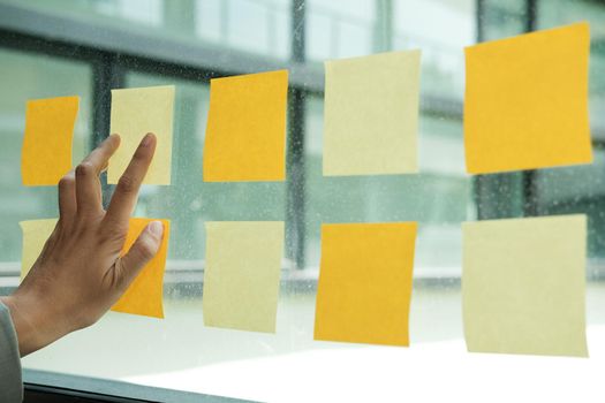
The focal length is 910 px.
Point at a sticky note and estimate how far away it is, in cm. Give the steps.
Location: (528, 101)
Edges: (493, 172), (567, 25)
Apparent span = sqrt((567 - 493)^2 + (172 - 25)^2) = 165 px
Physical span: about 8.6 cm
Depth = focal length * physical span / apparent span = 910 * 8.6 / 165 = 47.4 cm
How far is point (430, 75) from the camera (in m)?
0.51
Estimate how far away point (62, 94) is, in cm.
63.6
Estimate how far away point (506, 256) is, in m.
0.48
